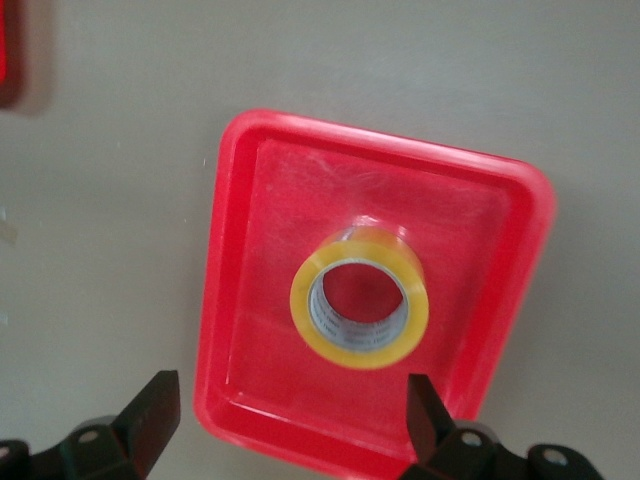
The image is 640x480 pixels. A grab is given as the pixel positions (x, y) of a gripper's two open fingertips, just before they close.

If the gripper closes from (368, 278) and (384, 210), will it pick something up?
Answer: Yes

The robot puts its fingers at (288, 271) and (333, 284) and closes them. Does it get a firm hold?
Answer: Yes

